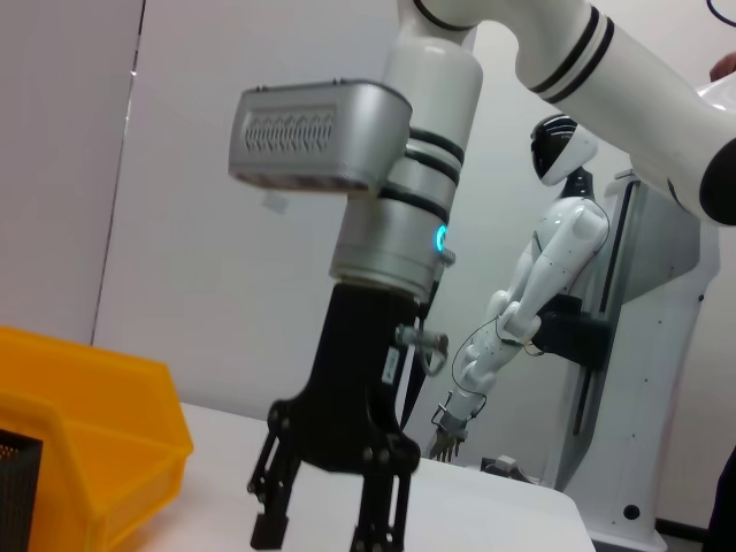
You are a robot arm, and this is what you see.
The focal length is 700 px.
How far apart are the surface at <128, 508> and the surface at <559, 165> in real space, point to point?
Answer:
1.88m.
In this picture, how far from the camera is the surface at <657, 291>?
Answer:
2.05m.
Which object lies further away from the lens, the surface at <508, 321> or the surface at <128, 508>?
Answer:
The surface at <508, 321>.
